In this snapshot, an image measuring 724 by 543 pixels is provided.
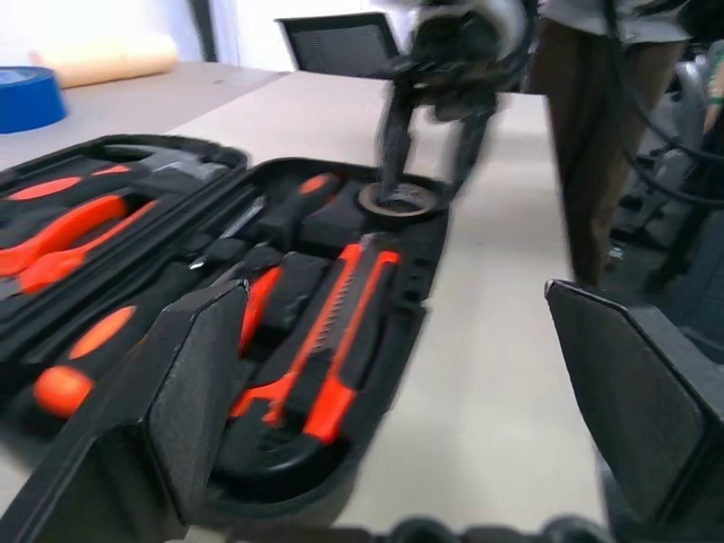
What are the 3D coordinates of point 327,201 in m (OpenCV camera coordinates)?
(-0.021, -0.047, 0.289)

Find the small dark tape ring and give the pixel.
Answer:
(398, 196)

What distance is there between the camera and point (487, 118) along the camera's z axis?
250mm

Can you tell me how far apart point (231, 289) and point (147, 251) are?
15.4 cm

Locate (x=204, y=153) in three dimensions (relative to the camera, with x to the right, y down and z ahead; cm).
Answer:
(-11.8, -9.2, 33.9)

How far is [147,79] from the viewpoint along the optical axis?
65.4cm

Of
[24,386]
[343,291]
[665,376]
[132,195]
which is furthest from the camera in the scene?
[132,195]

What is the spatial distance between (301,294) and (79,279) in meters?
0.100

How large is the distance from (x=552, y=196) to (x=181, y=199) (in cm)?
27.3

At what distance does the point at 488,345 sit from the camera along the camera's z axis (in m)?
0.215

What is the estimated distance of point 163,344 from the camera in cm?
6.9

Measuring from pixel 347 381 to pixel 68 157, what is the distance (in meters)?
0.284

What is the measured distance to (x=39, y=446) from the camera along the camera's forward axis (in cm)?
14.3

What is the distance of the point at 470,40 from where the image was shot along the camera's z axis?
233 mm

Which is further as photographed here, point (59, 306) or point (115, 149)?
point (115, 149)

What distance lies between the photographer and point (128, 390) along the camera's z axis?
61 mm

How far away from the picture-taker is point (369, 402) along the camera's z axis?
16.3 centimetres

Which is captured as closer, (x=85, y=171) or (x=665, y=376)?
(x=665, y=376)
